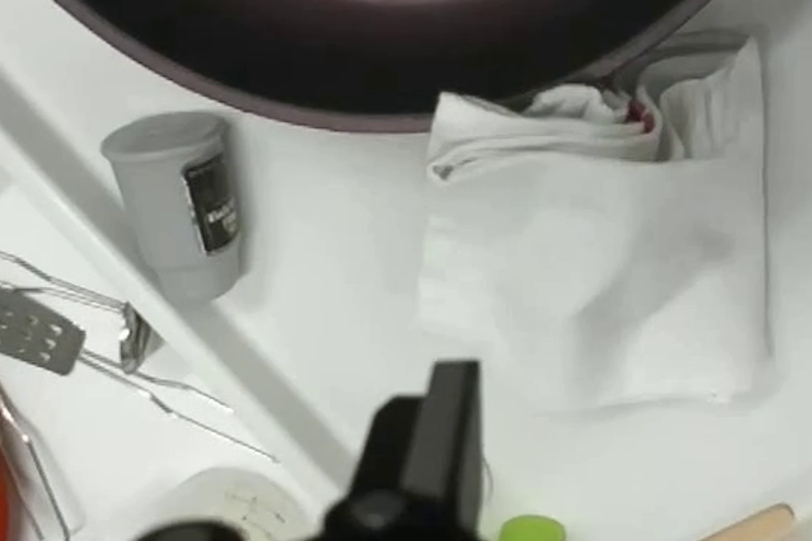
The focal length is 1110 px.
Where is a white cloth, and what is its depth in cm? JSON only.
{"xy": [595, 195], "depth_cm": 35.6}
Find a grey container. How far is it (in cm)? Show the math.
Location: (165, 150)
Opposite edges: (162, 115), (183, 300)
Size in pixels = √((183 - 162)² + (300 - 115)²) = 186 px
True size ≈ 7.4 cm
Depth = focal length × true size / size in pixels = 1110 × 7.4 / 186 = 44.2 cm
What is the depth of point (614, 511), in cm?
49.2
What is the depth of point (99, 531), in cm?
53.7
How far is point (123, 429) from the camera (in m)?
0.514
